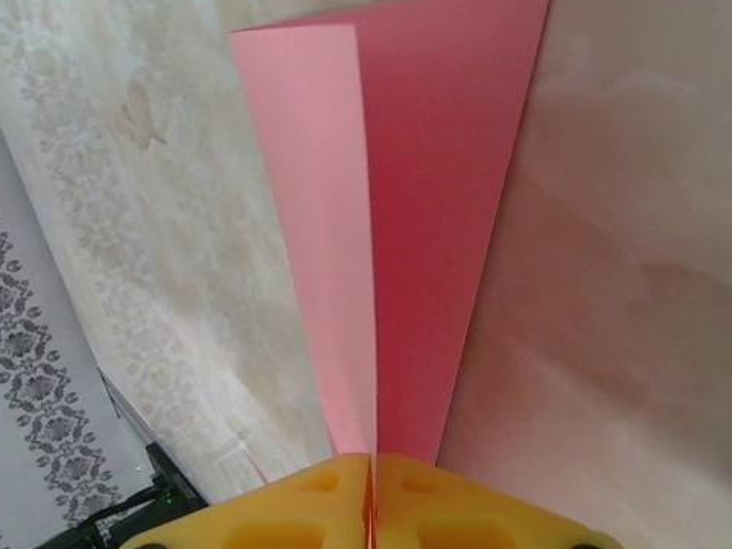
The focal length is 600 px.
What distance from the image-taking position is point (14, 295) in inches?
26.67

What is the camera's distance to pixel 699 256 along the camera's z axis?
0.252 ft

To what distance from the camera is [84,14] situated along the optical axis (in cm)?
24.4

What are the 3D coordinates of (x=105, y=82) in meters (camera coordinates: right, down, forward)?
(-0.112, -0.083, 0.254)

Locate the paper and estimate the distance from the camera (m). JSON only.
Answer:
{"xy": [414, 187], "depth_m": 0.101}

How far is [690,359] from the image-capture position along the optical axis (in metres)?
0.083

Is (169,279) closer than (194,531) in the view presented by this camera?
No

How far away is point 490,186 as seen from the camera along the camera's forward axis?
0.098 metres

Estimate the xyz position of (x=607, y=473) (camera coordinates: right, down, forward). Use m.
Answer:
(0.042, 0.035, 0.105)

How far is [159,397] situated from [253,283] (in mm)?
281

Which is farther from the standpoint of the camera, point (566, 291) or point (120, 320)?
point (120, 320)

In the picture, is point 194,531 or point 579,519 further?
point 579,519

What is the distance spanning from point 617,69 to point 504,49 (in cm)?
1.6

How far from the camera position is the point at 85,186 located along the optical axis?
1.211 feet

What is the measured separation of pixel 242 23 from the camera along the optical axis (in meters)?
0.145

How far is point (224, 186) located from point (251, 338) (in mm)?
62

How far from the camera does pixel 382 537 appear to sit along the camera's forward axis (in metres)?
0.066

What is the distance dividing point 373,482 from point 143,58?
182mm
